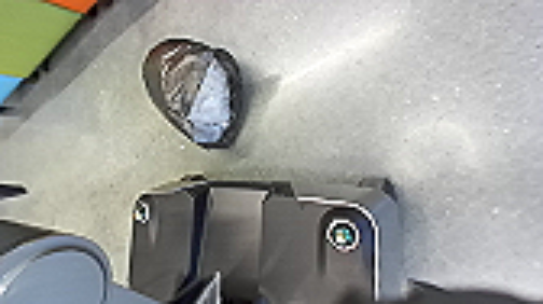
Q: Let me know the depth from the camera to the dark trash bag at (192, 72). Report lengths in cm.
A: 78.5 centimetres.
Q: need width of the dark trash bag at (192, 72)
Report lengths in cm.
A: About 26.5 centimetres.
